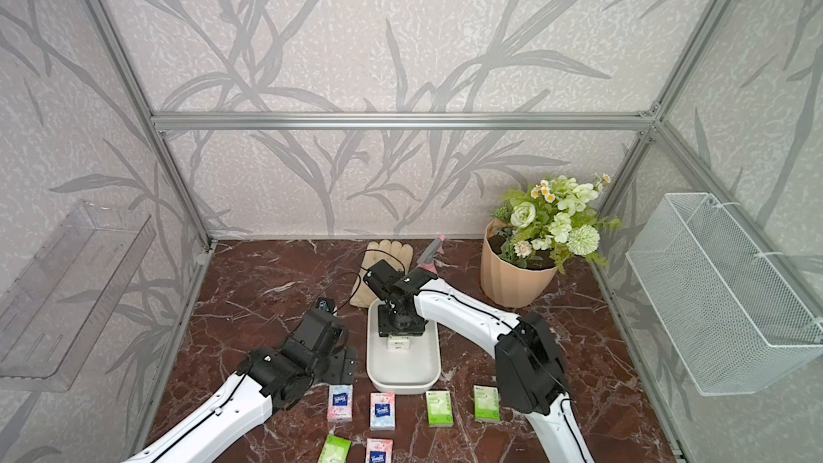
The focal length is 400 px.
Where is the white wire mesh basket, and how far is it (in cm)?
(732, 317), 63.2 cm
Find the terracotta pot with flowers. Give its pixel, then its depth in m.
(538, 230), 0.875 m
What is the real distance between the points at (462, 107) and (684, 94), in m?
0.481
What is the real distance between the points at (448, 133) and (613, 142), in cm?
42.5
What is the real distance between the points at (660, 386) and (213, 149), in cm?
125.0
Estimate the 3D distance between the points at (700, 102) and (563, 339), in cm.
59.0
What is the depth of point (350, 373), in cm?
73.3
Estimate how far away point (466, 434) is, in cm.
86.2
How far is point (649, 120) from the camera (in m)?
0.954
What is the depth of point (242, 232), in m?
1.256
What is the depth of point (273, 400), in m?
0.528
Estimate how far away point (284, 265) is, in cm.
117.0
